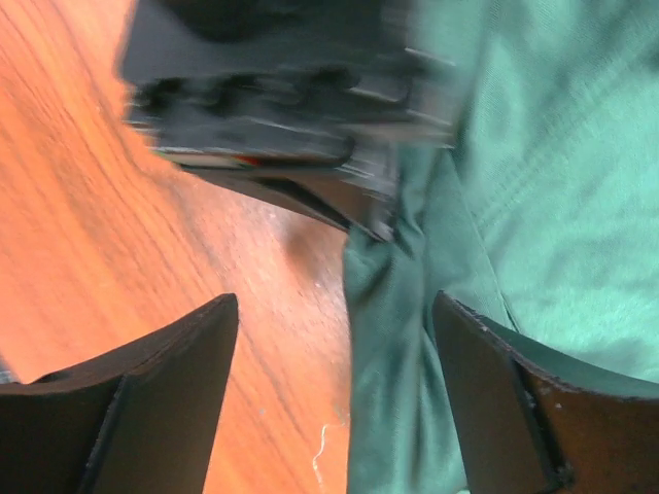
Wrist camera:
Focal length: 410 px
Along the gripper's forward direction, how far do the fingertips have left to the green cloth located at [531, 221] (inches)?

1.6 inches

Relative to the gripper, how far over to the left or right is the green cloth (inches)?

right by 3.3 inches

